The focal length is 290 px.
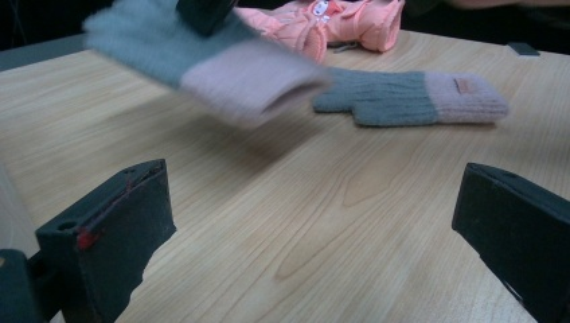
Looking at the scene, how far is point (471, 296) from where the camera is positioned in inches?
4.90

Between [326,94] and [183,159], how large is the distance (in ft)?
0.451

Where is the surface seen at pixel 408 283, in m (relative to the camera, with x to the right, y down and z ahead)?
(0.056, 0.055, 0.131)

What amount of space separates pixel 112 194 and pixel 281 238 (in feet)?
0.325

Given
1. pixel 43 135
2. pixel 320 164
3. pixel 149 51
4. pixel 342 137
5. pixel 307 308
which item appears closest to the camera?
pixel 307 308

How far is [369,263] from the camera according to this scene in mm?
139

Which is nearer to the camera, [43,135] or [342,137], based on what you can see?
[342,137]

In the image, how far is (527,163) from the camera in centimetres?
19.3

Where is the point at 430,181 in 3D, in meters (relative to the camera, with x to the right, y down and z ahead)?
(0.093, 0.013, 0.183)

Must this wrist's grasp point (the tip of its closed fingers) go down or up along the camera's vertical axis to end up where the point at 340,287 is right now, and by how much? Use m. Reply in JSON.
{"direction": "down", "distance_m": 0.050}

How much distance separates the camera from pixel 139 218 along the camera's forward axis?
0.245 feet

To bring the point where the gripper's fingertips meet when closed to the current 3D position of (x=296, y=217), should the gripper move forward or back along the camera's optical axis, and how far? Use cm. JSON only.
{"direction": "forward", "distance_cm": 5.2}

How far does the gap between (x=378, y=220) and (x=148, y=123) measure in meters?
0.207

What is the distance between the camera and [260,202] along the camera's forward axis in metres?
0.174

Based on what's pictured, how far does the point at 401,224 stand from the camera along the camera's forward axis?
0.516 ft

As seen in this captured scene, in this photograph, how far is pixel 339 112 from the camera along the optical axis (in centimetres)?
25.6

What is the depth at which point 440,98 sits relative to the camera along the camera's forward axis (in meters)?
0.240

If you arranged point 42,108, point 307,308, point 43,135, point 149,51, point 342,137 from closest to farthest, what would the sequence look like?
1. point 307,308
2. point 149,51
3. point 342,137
4. point 43,135
5. point 42,108

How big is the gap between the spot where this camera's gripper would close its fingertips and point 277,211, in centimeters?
6.1

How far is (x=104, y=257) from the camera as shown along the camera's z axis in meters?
0.062

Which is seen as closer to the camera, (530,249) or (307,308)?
(530,249)

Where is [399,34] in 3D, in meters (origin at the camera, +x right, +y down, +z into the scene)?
(0.174, -0.189, 0.432)

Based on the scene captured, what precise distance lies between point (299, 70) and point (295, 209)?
0.084 metres

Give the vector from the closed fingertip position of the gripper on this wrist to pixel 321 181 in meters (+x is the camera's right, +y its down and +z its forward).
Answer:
(0.014, 0.006, 0.074)

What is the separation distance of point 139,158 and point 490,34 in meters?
0.478

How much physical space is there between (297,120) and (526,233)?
194 millimetres

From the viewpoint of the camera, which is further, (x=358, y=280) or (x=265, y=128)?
(x=265, y=128)
